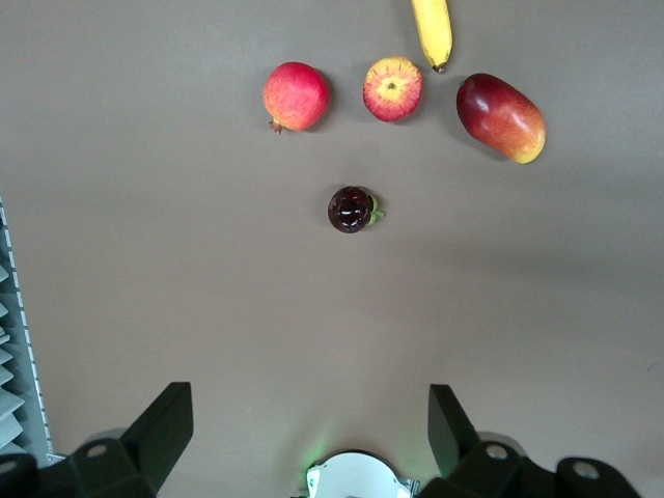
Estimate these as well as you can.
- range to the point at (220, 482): 80.8 centimeters
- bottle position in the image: not in view
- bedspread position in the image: not visible
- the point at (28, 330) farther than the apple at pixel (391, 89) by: 30.3 centimeters
